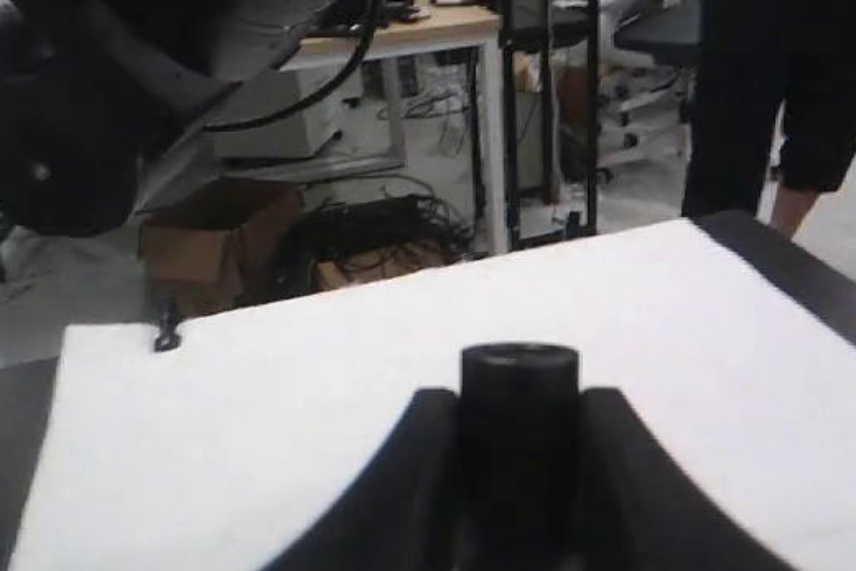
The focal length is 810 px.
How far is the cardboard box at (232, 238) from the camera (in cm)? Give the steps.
True span ≈ 44.6 cm
Opposite edges: (153, 283), (301, 200)
Span in the image = √((301 − 153)² + (283 − 200)²) = 170 px
Distance from the camera = focal length × true span / span in the image = 810 × 44.6 / 170 = 212.5 cm
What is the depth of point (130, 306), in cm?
230.6
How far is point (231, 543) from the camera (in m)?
0.498
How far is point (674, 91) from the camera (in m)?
3.098
